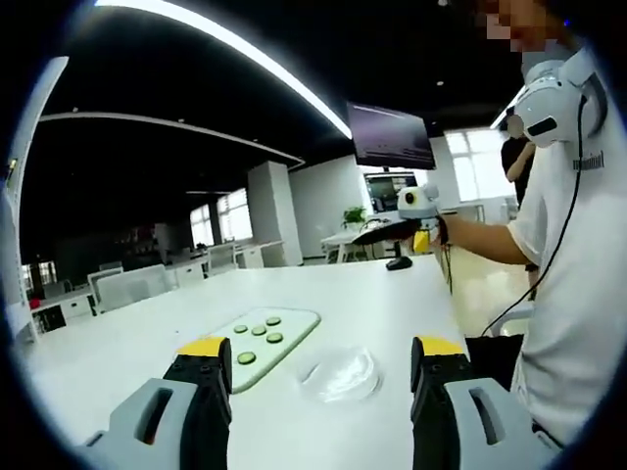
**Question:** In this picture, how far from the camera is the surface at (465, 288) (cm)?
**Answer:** 190.1 cm

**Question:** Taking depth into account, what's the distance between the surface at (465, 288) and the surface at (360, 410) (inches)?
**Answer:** 95.3 in

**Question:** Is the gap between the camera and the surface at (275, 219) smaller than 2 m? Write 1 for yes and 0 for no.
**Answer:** 0

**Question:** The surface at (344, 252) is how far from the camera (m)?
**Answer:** 2.439 m

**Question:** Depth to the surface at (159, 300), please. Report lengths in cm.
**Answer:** 69.6 cm

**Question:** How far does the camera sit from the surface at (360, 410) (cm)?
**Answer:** 16.0 cm

